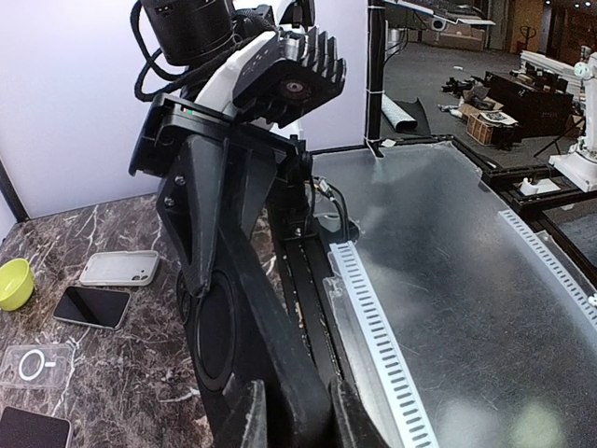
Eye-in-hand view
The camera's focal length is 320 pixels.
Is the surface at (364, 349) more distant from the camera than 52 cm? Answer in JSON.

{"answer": false}

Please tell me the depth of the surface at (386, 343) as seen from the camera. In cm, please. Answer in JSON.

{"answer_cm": 37.7}

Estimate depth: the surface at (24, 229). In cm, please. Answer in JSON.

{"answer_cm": 63.3}

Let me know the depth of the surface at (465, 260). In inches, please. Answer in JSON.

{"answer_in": 18.6}

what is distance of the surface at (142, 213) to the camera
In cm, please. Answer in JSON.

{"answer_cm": 63.8}

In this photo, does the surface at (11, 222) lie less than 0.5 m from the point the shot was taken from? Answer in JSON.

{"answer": false}

